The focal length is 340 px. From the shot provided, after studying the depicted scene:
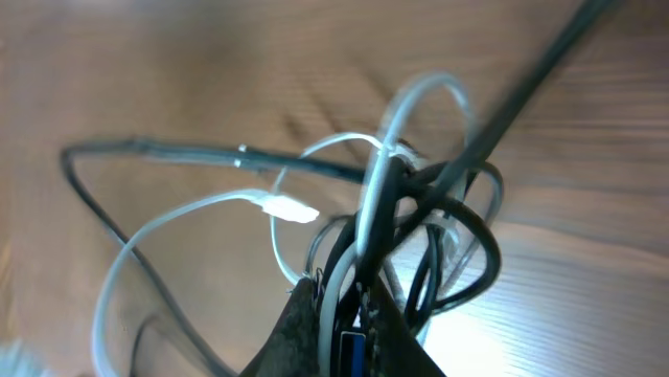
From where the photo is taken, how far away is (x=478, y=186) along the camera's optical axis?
23.0cm

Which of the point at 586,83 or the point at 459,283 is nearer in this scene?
the point at 586,83

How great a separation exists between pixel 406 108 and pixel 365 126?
36 millimetres

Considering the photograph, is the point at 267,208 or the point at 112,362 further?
the point at 112,362

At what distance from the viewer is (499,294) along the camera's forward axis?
22.8 cm

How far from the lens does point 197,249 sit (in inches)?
15.64

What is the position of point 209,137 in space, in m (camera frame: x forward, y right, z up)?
(0.371, -0.133, 0.054)

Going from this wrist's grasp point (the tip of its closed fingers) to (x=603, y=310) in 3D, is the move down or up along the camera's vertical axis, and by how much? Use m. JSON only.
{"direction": "down", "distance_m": 0.038}

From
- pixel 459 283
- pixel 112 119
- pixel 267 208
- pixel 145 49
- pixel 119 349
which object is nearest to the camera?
pixel 459 283

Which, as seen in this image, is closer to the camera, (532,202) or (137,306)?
(532,202)

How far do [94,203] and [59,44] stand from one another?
0.893 feet

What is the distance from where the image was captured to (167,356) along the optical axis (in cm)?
44.9

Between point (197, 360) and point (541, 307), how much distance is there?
0.386 meters

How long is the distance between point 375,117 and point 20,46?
0.758 meters

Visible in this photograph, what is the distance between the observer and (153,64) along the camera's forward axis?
417 millimetres

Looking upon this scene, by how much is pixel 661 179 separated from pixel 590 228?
0.042m

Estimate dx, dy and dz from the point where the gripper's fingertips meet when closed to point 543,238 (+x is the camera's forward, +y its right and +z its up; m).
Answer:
(0.117, 0.133, 0.002)

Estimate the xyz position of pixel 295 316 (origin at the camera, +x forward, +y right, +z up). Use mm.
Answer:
(73, -8, -28)

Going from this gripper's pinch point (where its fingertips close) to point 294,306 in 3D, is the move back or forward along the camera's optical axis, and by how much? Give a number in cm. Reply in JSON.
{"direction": "back", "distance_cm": 1.8}

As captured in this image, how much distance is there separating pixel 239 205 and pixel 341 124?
145mm

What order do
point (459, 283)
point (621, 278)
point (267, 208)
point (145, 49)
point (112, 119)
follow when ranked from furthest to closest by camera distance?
1. point (112, 119)
2. point (145, 49)
3. point (267, 208)
4. point (459, 283)
5. point (621, 278)

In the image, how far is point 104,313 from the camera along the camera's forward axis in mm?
539

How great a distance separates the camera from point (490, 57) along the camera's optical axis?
22.0cm

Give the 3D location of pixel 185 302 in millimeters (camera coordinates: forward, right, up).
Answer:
(418, -181, -143)

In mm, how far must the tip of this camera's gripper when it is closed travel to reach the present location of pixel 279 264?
244

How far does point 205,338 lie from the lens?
403mm

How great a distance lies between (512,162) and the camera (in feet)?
0.715
